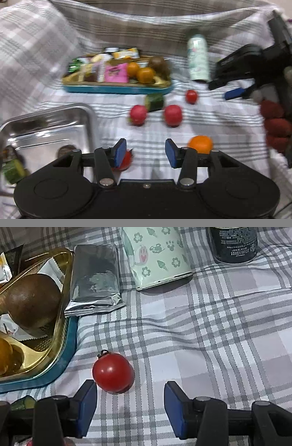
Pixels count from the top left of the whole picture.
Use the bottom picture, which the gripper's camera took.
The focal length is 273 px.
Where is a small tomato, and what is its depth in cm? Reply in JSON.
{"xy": [113, 371], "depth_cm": 22.3}
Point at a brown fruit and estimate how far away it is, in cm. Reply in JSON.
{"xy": [32, 306], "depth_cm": 26.6}
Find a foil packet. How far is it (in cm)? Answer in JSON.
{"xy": [94, 281], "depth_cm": 30.4}
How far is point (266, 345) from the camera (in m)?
0.215
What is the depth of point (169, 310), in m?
0.270
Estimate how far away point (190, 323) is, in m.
0.249
